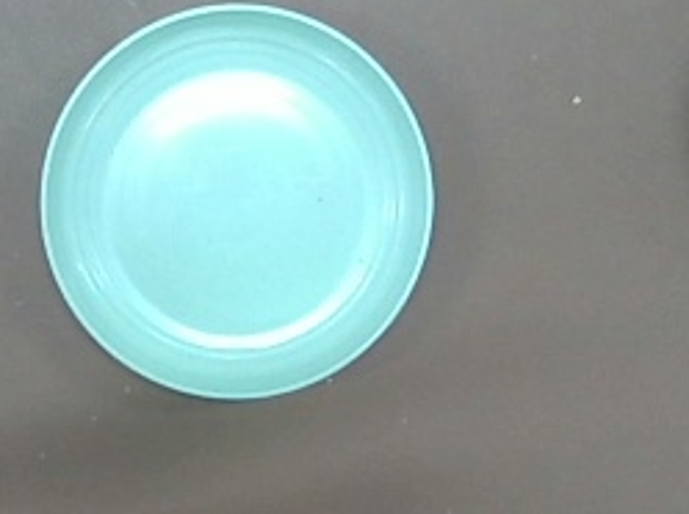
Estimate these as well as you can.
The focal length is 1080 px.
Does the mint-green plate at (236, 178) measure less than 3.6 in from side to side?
no

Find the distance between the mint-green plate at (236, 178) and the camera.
approximately 21.9 in

